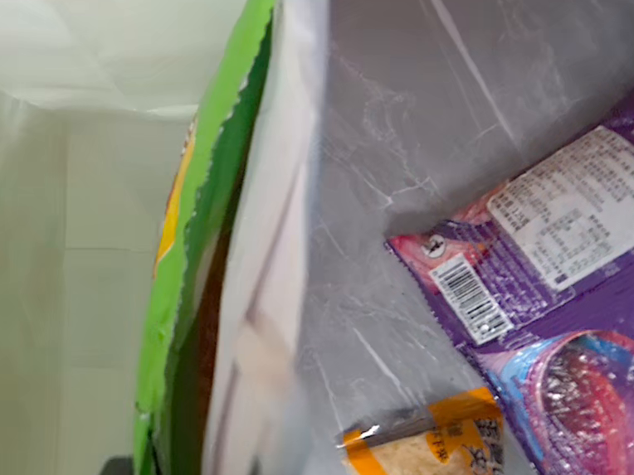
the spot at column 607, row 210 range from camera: 273 millimeters
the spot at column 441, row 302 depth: 295 millimeters
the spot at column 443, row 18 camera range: 319 millimeters
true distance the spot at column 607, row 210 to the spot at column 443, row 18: 121 millimeters
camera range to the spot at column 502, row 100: 316 millimeters
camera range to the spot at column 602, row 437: 281 millimeters
